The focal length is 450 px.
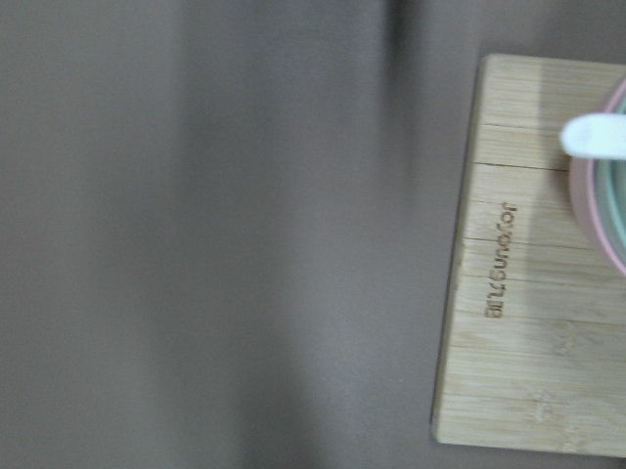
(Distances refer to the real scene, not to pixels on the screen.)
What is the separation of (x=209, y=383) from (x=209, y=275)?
7.3 cm

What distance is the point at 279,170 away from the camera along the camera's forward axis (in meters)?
0.286

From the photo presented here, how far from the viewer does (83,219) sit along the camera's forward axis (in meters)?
0.290

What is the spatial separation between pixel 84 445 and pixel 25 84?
0.240 metres

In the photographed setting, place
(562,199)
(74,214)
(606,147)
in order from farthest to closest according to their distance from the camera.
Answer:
(74,214) → (562,199) → (606,147)

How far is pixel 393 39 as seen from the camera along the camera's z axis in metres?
0.277

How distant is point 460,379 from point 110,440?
0.235 m

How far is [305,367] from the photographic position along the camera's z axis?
0.980ft

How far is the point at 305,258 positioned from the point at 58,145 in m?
0.173

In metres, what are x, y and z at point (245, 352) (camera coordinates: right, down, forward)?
(-0.046, 0.079, 0.298)

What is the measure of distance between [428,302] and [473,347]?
1.49 inches

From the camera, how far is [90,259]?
29.3 cm

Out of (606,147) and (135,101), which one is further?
(135,101)

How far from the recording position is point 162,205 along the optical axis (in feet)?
0.948

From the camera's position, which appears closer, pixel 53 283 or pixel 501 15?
pixel 501 15

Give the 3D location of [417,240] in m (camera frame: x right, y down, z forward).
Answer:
(0.066, 0.005, 0.289)

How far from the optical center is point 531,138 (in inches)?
10.45

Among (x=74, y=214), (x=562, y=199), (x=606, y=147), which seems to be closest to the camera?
(x=606, y=147)

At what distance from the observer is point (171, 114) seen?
283 millimetres

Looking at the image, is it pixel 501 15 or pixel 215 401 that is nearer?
pixel 501 15

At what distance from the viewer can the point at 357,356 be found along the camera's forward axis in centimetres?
29.7

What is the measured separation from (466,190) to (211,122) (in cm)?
16.3

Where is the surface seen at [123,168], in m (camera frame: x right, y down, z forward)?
(-0.121, -0.041, 0.287)
